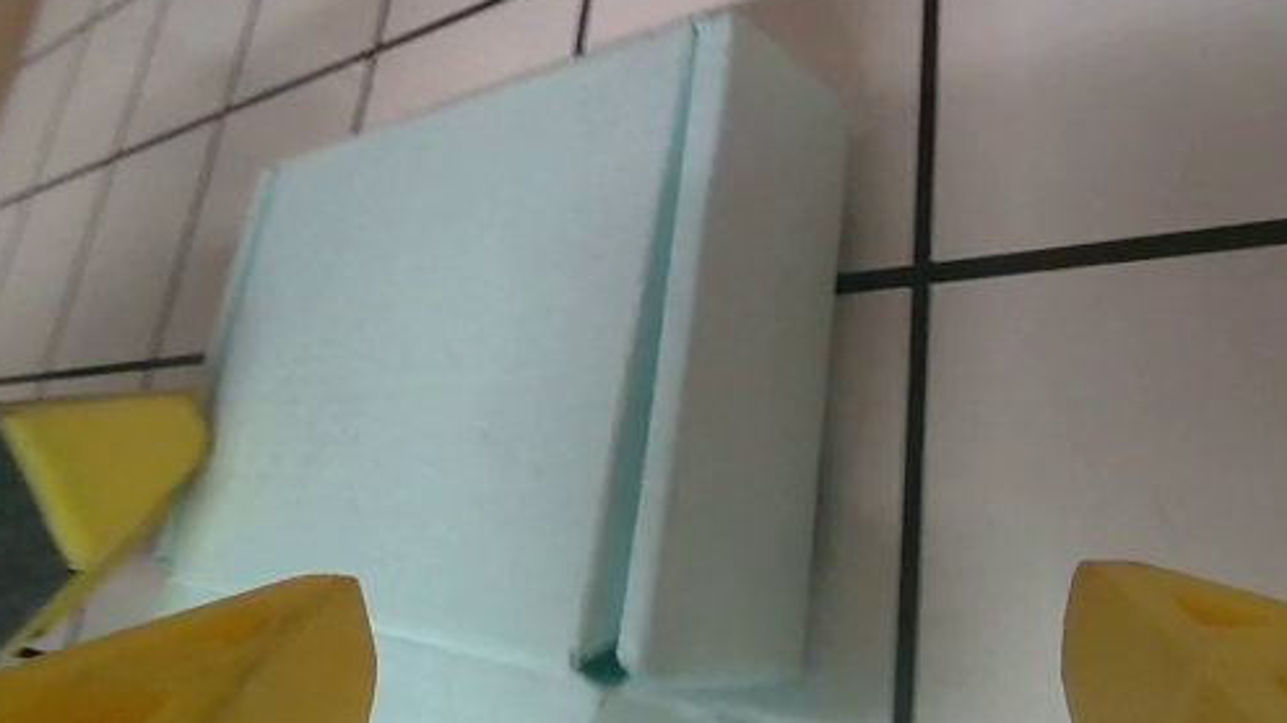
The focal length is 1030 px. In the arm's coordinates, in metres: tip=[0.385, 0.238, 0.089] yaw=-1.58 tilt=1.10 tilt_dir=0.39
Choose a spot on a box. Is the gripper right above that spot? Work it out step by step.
Box: at (458, 368)
Spot straight below the gripper: (1041, 684)
Error right in the image ~ -0.079 m
Error up in the image ~ 0.054 m
Image right, in the arm's axes = (cos(yaw), sin(yaw)) = (cos(-1.58), sin(-1.58)) = (-0.009, -1.000)
Image up, in the arm's axes = (-sin(yaw), cos(yaw)) = (1.000, -0.009)
Move = error right * image right + error up * image up = -0.079 * (-0.009, -1.000) + 0.054 * (1.000, -0.009) = (0.055, 0.079) m
Goal = tip + move = (0.385, 0.238) + (0.055, 0.079) = (0.440, 0.317) m
Length of the move = sqrt(0.055**2 + 0.079**2) = 0.096 m
Lined up (within 0.02 m)? 0.096 >= 0.02, so no
